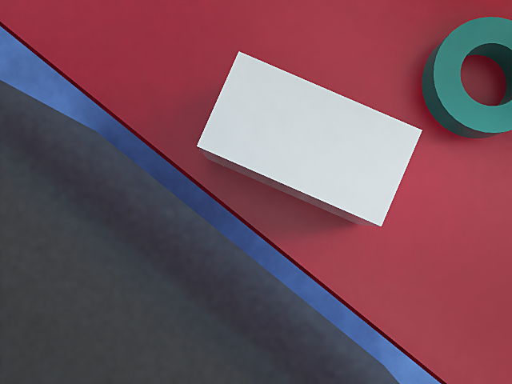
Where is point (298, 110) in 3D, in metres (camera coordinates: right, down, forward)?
(0.018, -0.036, 0.233)

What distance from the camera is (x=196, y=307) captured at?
1.023 ft

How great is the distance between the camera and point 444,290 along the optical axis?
0.912ft

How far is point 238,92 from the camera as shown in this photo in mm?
233

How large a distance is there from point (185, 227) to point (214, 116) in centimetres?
41.7

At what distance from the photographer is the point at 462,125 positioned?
26.4 centimetres

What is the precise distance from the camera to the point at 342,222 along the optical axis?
0.919 feet

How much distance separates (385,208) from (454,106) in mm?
73

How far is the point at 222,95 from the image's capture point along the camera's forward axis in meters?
0.233

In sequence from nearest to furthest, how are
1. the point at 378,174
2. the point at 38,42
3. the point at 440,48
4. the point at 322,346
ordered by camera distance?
the point at 378,174 → the point at 440,48 → the point at 38,42 → the point at 322,346

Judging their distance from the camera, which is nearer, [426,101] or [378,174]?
[378,174]

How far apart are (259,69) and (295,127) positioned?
30 mm

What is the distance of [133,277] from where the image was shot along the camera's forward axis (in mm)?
271

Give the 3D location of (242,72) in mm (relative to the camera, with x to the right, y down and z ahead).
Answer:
(-6, -53, 234)

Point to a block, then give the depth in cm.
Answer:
(308, 142), 23.2 cm

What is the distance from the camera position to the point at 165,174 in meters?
0.987

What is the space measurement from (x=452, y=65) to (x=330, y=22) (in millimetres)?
68

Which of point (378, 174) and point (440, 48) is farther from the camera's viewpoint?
point (440, 48)
